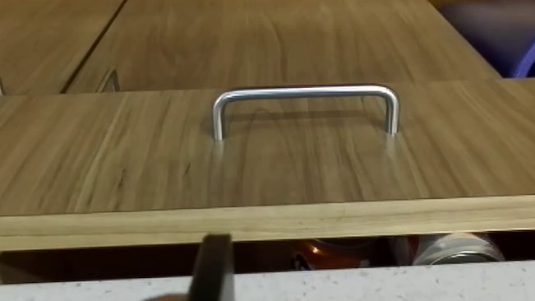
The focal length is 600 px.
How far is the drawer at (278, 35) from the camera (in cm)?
72.2
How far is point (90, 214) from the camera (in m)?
0.287
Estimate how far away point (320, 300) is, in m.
0.281
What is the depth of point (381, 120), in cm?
36.7
